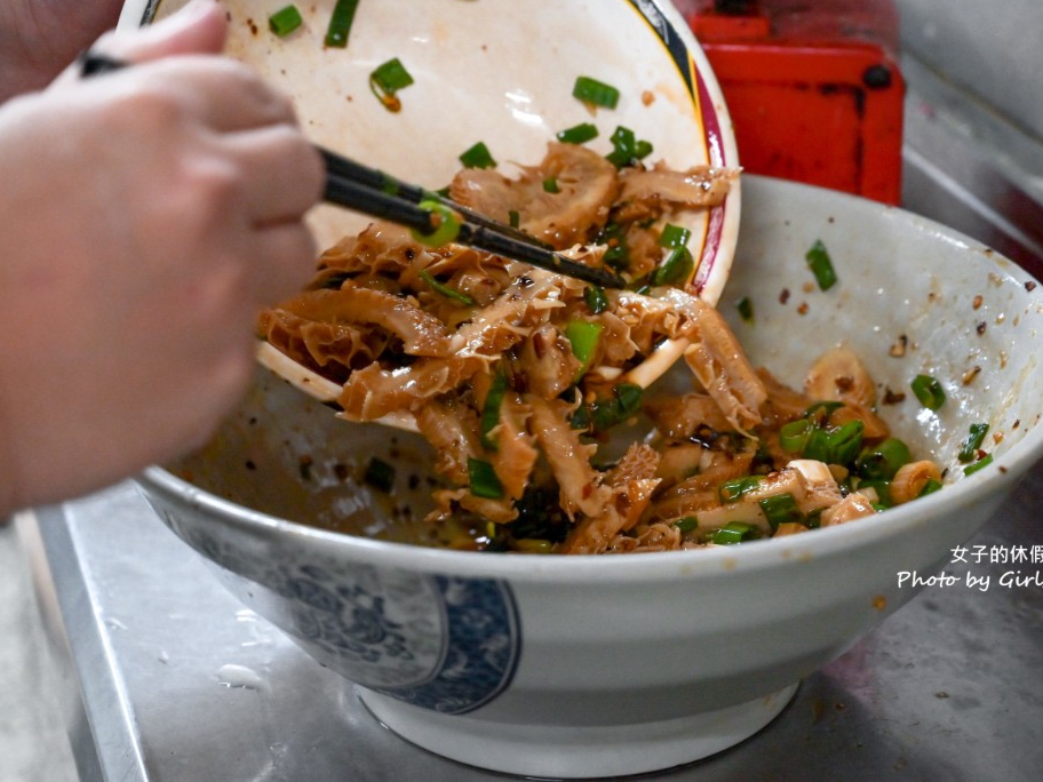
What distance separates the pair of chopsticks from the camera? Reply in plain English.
I'd say 535 mm.

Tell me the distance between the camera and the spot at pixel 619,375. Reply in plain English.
Depth: 647 mm.

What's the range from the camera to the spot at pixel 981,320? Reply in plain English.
The depth is 660 mm.

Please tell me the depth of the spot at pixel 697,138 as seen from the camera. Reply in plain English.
I'd say 695 mm.

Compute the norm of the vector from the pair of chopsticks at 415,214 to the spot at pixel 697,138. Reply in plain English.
About 186 mm apart.

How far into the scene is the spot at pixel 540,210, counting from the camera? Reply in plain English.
Somewhere near 685 mm.

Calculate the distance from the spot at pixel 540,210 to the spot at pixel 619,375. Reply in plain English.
About 73 mm, straight-line.

